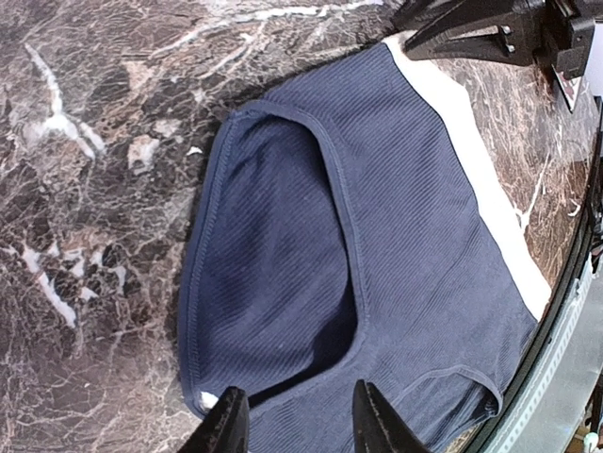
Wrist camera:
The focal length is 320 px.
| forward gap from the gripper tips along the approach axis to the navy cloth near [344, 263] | 3 inches |
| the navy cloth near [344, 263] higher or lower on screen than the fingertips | Higher |
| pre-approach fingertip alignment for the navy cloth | Right by 1 inch, then up by 0 inches |
